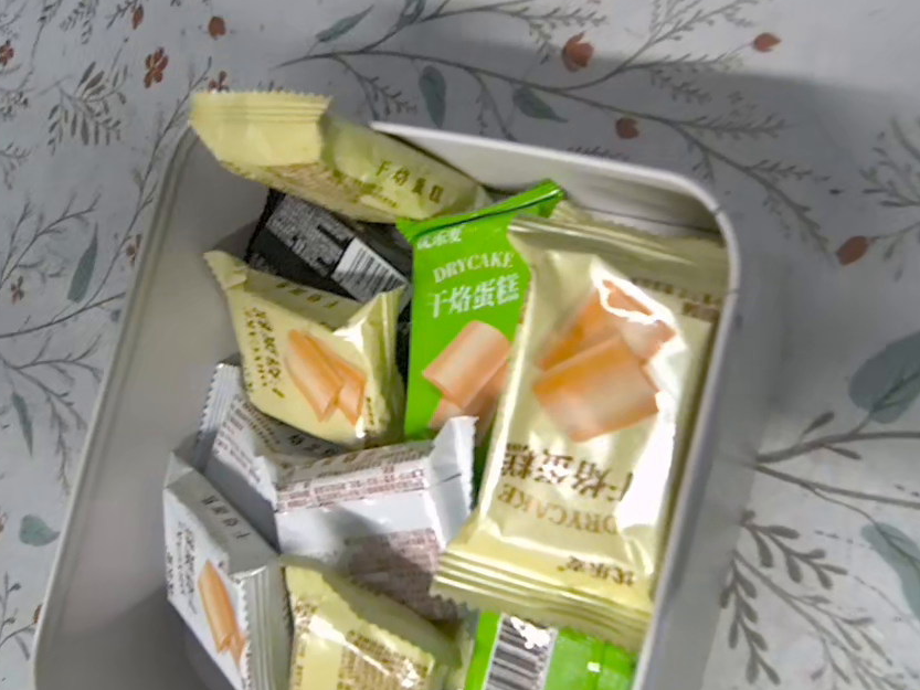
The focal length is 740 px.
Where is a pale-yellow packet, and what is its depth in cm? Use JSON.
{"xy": [320, 342], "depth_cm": 21.4}
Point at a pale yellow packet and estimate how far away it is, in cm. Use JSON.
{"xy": [557, 554], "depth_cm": 16.6}
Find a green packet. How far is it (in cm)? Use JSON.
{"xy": [549, 683], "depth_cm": 17.2}
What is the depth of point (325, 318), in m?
0.216
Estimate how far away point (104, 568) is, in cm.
24.7
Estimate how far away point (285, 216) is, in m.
0.239
